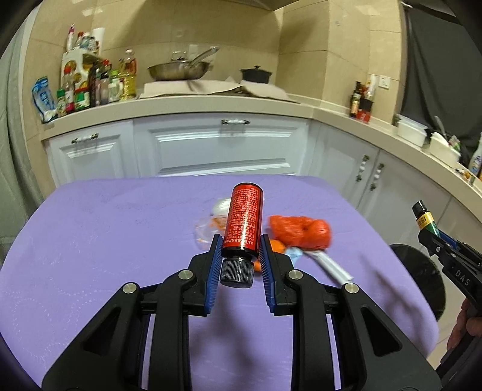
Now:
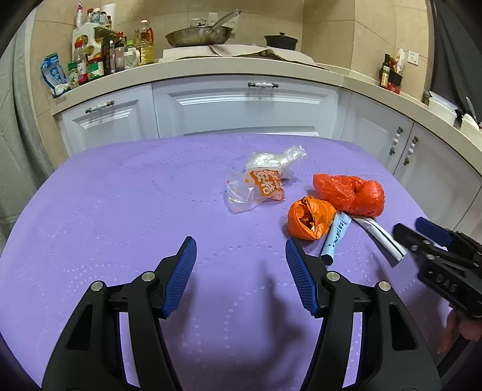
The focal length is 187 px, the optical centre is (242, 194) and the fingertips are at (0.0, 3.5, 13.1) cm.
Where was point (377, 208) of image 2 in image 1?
[325, 243]
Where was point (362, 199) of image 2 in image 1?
[310, 236]
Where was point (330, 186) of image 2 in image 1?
[281, 227]
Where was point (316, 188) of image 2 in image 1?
[271, 227]
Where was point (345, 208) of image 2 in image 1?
[295, 243]
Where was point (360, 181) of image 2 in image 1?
[308, 221]
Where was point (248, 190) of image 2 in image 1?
[213, 232]
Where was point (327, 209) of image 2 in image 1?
[277, 246]
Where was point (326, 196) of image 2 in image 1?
[278, 235]
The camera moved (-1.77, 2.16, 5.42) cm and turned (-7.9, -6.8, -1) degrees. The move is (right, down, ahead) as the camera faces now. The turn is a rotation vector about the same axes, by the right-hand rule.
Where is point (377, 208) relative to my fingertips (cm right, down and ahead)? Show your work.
Same point in image 1: (325, 243)
Lens distortion: too large to triangulate
Depth ≈ 18.3 cm
Right of the camera ≈ 16.5 cm
Down from the camera ≈ 1.8 cm
From the fingertips = (right, down, depth) - fingertips = (16.5, 1.8, 18.3) - (0.0, 3.5, 13.1) = (16.5, -1.7, 5.2) cm
Between the fingers? no
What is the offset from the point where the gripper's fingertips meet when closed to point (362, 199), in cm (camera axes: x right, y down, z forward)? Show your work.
Same point in image 1: (310, 236)
Lens distortion: too large to triangulate
Depth ≈ 18.8 cm
Right of the camera ≈ 14.3 cm
Down from the camera ≈ 0.6 cm
From the fingertips = (right, down, depth) - fingertips = (14.3, 0.6, 18.8) - (0.0, 3.5, 13.1) = (14.3, -2.9, 5.7) cm
Between the fingers? no
